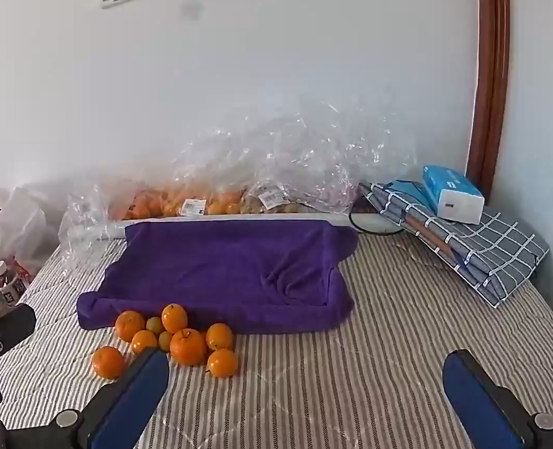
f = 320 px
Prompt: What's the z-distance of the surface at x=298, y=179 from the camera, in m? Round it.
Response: 0.59

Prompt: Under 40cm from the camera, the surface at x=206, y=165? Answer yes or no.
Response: no

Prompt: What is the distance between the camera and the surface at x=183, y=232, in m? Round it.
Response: 0.55

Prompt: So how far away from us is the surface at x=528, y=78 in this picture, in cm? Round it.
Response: 46

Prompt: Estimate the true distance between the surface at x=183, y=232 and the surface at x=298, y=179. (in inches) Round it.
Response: 9

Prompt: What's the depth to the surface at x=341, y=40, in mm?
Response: 571

